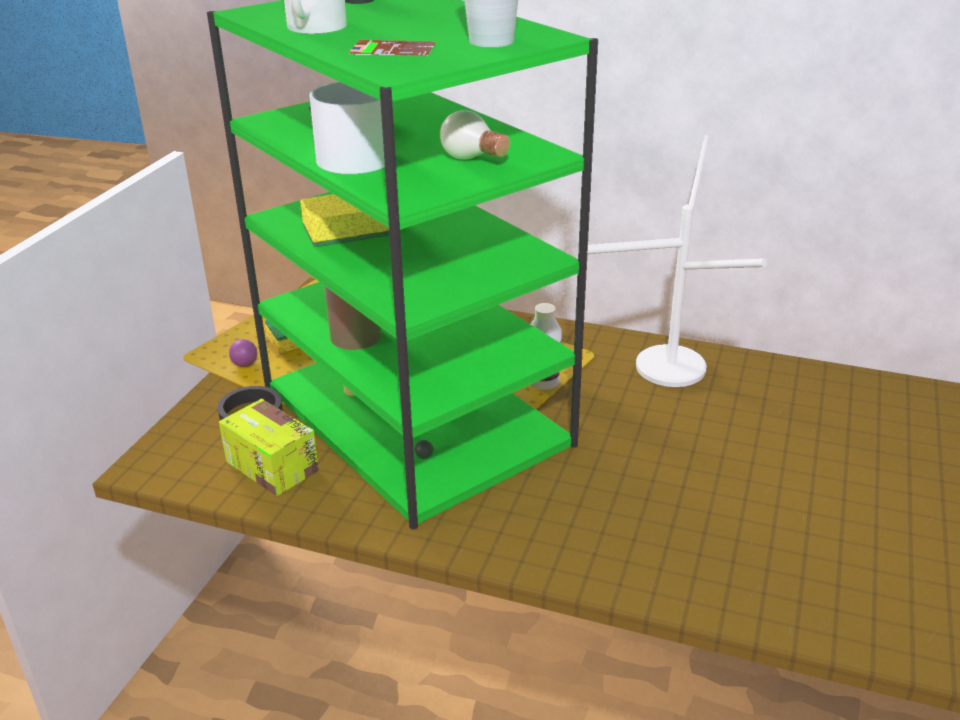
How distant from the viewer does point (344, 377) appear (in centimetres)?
127.5

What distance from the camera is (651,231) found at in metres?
1.81

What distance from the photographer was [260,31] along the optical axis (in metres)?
1.14

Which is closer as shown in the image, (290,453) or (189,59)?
(290,453)

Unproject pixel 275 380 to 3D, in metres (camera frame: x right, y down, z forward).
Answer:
(-0.312, 0.031, 1.517)

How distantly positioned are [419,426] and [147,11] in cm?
203.9

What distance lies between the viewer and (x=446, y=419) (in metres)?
1.21

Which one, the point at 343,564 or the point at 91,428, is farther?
the point at 343,564

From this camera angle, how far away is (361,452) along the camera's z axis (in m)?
1.36

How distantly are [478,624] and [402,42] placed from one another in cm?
130.2

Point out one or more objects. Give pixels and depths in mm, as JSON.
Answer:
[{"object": "box", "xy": [269, 446], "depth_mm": 1292}, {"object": "ball", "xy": [423, 449], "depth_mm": 1334}]

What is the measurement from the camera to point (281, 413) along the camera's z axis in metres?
1.35

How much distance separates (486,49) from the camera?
1065 millimetres

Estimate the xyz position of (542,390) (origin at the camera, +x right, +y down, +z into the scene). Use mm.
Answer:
(95, 46, 1512)

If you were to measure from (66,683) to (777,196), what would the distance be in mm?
1500

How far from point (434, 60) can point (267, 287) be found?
2.15 m

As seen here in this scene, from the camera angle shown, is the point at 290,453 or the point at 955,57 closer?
the point at 290,453

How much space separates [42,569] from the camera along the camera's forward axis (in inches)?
64.29
